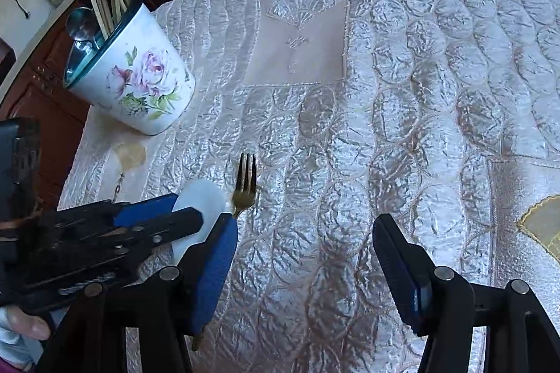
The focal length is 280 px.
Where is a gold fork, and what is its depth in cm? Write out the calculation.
Position in the image: (246, 186)
Edge pixels: (241, 212), (252, 154)
Span in pixels = √((252 - 241)² + (212 - 154)²) = 59 px
Real span ≈ 4.2 cm
Distance from the camera = focal length × real span / span in pixels = 280 × 4.2 / 59 = 19.9 cm
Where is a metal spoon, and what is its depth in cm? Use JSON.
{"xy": [80, 23], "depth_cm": 21.0}
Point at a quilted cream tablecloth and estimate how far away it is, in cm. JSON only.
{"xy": [453, 66], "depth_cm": 16.3}
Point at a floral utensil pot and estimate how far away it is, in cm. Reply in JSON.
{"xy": [137, 83], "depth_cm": 21.4}
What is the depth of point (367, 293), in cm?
12.1
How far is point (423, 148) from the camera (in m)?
0.147
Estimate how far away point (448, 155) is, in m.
0.139
